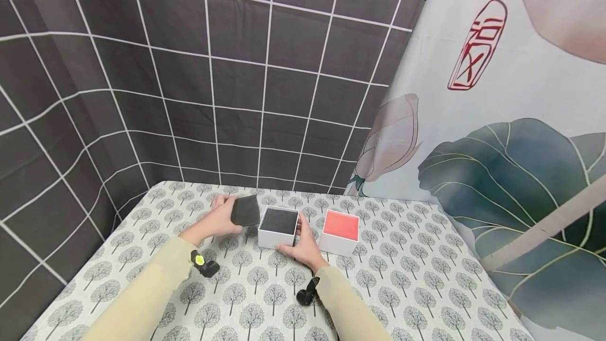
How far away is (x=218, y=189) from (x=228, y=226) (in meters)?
0.295

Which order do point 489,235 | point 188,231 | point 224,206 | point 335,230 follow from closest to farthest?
point 188,231 → point 224,206 → point 335,230 → point 489,235

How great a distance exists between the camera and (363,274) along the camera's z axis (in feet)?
1.830

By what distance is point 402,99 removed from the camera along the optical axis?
57.4cm

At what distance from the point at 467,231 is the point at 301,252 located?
53.5 cm

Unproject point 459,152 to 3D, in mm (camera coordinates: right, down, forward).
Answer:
(497, -62, 693)

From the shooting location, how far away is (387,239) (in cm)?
65.4

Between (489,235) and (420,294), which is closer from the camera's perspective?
(420,294)

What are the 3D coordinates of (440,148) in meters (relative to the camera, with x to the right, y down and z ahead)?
(0.441, -0.075, 0.694)

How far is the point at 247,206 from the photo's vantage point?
1.861 ft

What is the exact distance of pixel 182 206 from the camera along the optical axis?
665 millimetres

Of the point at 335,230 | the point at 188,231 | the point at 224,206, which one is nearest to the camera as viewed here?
the point at 188,231

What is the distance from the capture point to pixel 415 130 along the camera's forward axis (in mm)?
630

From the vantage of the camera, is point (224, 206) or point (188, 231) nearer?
point (188, 231)

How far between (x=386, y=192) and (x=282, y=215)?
394mm

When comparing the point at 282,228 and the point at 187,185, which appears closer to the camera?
the point at 282,228

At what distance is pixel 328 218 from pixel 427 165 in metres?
0.397

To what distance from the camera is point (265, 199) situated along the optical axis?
738 mm

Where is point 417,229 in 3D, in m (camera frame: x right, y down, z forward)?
(0.370, 0.205, 0.699)

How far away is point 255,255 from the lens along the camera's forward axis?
566 millimetres

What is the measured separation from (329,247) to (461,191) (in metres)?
0.497

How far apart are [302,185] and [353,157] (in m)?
0.204

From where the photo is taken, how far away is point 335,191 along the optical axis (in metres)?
0.779
